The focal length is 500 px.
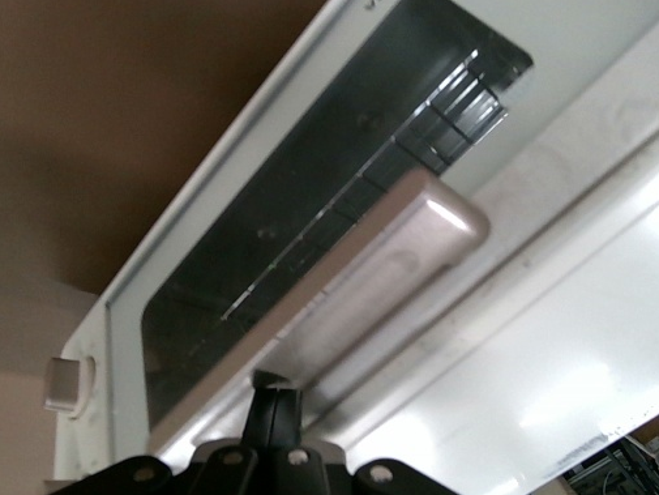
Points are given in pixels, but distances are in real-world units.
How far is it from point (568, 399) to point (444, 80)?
0.461 feet

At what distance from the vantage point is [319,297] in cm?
13.7

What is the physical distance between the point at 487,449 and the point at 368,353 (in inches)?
3.69

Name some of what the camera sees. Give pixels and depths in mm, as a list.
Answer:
- silver handle (376, 261): 133 mm
- oven door (324, 183): 264 mm

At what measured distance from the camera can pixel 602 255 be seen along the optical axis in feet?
0.437

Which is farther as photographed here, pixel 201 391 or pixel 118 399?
pixel 118 399

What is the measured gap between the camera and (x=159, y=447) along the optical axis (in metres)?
0.169

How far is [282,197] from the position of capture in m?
0.268

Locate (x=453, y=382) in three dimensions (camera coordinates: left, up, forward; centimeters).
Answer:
(-3.8, -4.1, 15.6)

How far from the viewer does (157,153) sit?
0.979 ft

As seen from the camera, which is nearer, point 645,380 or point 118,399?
point 645,380

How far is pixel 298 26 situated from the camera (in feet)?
0.903

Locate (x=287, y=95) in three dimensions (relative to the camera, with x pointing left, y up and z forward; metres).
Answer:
(0.022, 0.078, 0.257)

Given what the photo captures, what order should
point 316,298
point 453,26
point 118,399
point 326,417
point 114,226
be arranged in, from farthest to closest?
point 114,226 > point 118,399 > point 453,26 > point 326,417 > point 316,298

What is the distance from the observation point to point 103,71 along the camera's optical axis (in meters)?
0.255

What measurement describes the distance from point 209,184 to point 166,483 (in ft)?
0.671

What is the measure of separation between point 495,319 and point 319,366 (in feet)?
0.175

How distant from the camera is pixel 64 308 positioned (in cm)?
35.9
